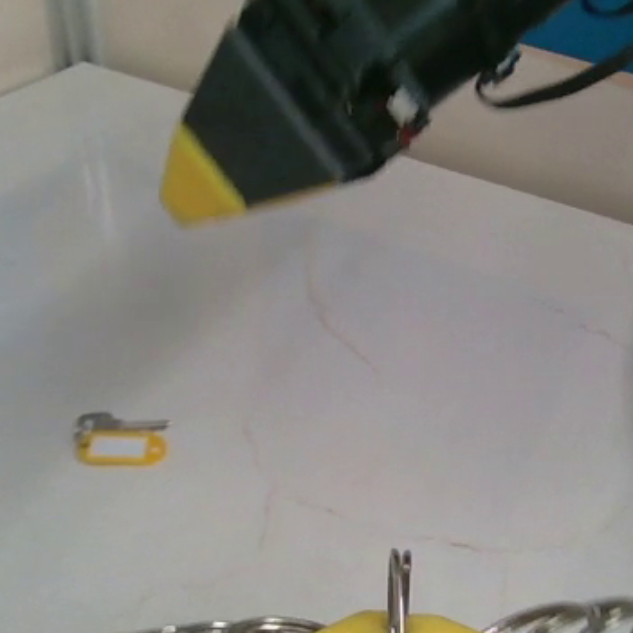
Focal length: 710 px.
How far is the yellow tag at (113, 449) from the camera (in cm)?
39.5
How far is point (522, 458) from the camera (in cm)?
44.5
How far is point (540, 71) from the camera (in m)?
0.661
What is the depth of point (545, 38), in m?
0.643
